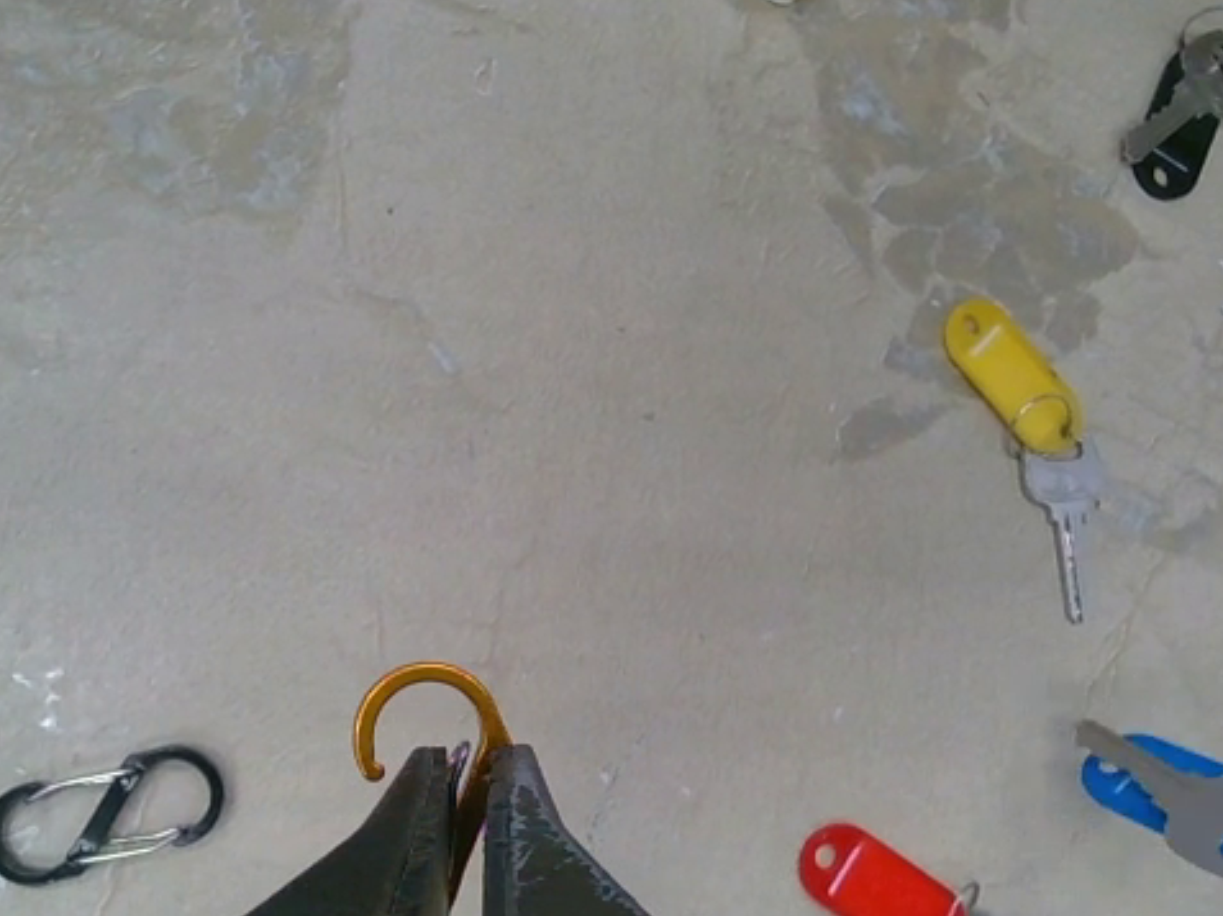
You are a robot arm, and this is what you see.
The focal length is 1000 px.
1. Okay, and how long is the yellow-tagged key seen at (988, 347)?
5.0 cm
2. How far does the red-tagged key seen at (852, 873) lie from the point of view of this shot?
25.3 cm
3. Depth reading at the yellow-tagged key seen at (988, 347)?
26.8 cm
